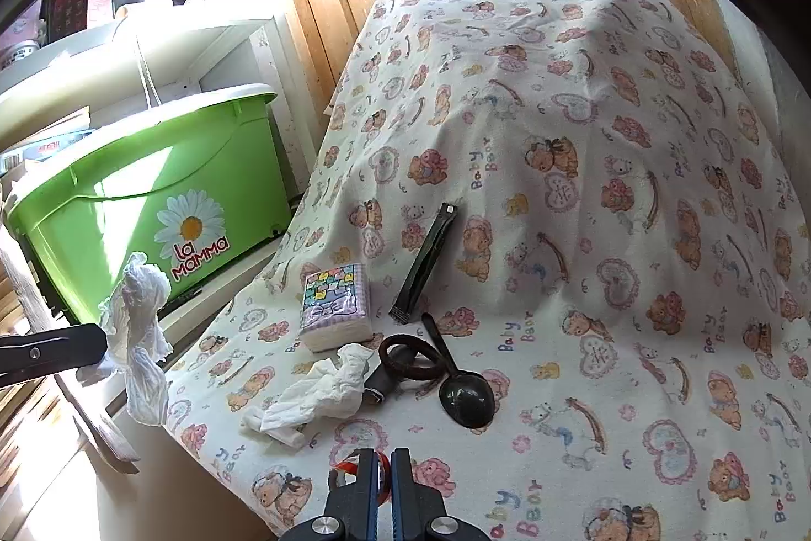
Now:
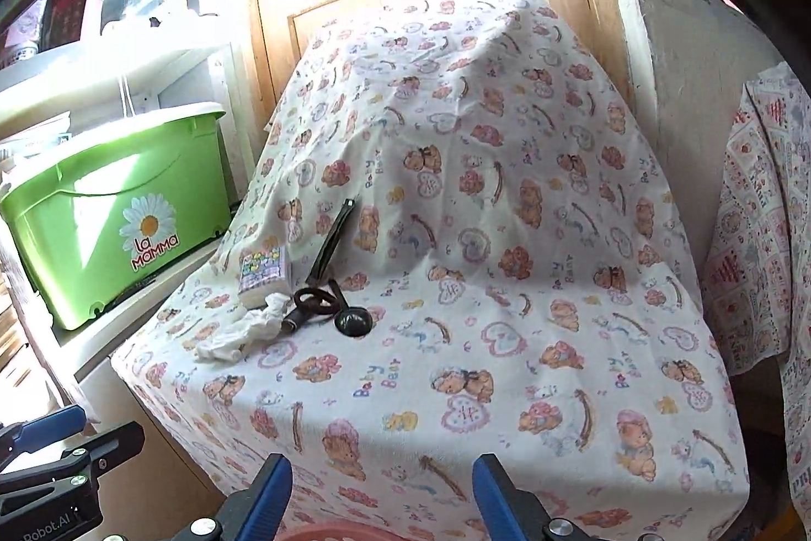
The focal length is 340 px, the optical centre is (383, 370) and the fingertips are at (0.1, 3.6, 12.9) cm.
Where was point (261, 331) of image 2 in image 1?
[333, 408]
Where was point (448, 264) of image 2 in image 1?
[585, 308]
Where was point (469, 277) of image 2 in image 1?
[612, 329]
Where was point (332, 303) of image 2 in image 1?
[435, 362]
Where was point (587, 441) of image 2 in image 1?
out of view
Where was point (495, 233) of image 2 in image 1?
[646, 270]
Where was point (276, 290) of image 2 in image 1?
[352, 336]
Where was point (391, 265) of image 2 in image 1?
[509, 301]
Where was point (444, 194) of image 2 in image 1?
[581, 208]
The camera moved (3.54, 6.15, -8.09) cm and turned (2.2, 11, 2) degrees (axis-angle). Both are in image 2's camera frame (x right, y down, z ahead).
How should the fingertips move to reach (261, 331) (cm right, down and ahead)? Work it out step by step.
In image 1: (333, 408)
Lens distortion: small
Without the rotation = (333, 408) rotated by (-2.2, -11, -2) degrees = (265, 426)
Disparity in y = 426 - 331 = 95 px
Pixels from centre = 426 - 370 = 56 px
Depth = (focal length * move down - pixels from centre * move ahead) / disparity = (340 * 6.15 - 56 * (-8.09)) / 95 = (2091 - (-453.04)) / 95 = 2544.04 / 95 = 26.8 cm
Right of the camera ≈ -10.1 cm
Down from the camera ≈ -3.2 cm
From the fingertips = (right, down, depth) - fingertips = (-10.1, -3.2, 26.8) - (0.1, 3.6, 12.9) = (-10.2, -6.8, 13.9) cm
Between the fingers? no
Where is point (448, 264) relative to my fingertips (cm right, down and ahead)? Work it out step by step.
In image 1: (585, 308)
Lens distortion: noticeable, but triangulation still works here
Without the rotation = (585, 308) rotated by (-2.2, -11, -2) degrees = (502, 321)
Disparity in y = 321 - 264 = 57 px
Pixels from centre = 321 - 370 = -49 px
Depth = (focal length * move down - pixels from centre * move ahead) / disparity = (340 * 6.15 - (-49) * (-8.09)) / 57 = (2091 - 396.41) / 57 = 1694.59 / 57 = 29.7 cm
Right of the camera ≈ 6.0 cm
Down from the camera ≈ -9.7 cm
From the fingertips = (right, down, depth) - fingertips = (6.0, -9.7, 29.7) - (0.1, 3.6, 12.9) = (5.9, -13.3, 16.8) cm
Between the fingers? no
